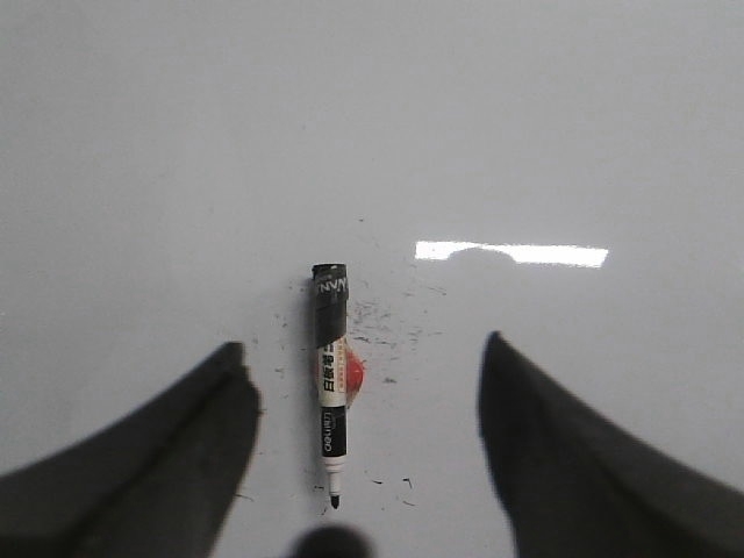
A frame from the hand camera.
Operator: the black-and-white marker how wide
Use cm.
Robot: 1.6 cm
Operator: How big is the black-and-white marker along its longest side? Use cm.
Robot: 13.9 cm
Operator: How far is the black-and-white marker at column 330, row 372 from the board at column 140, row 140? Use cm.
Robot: 18.4 cm
